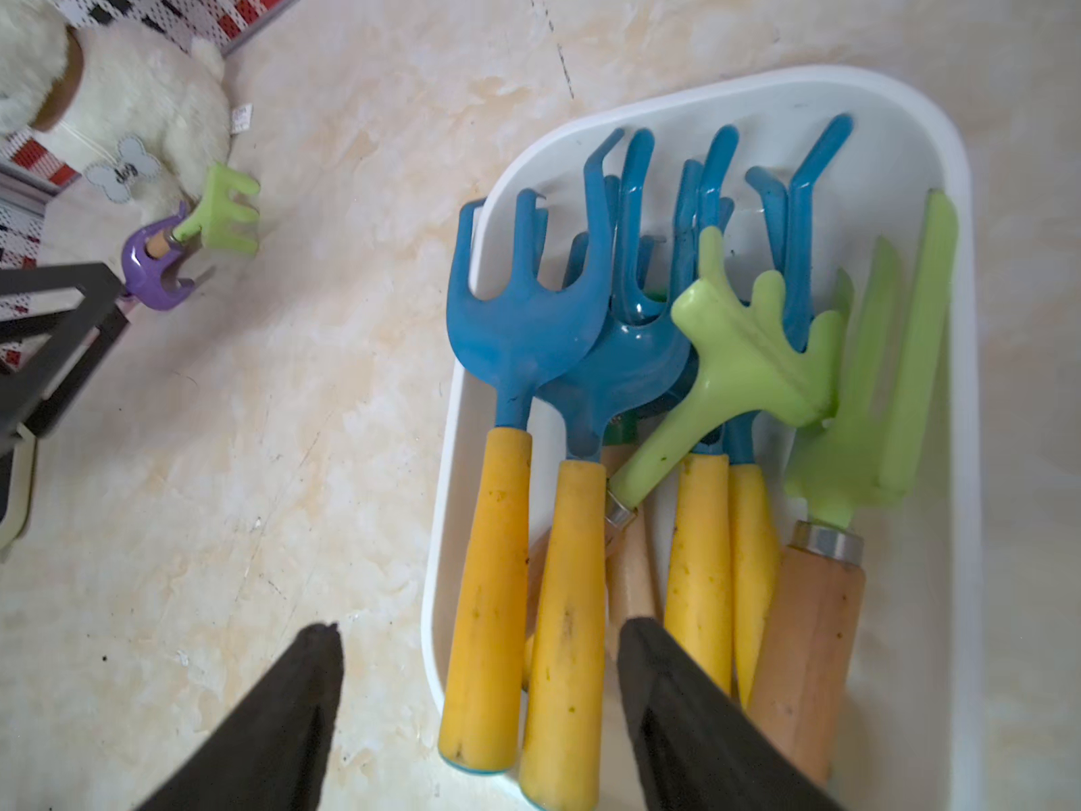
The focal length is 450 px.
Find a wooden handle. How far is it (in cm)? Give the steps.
Pixel: (481, 702)
Edge pixels: (459, 596), (524, 603)
Size in the image = sqrt((524 - 459)^2 + (603 - 596)^2) = 65 px
Physical size: about 2.2 cm
Distance = focal length * physical size / size in the image = 450 * 2.2 / 65 = 15.2 cm
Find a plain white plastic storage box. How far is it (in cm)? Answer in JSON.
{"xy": [909, 750], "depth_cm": 12.5}
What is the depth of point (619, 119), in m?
0.188
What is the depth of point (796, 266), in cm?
17.2
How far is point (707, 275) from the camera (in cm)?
15.0
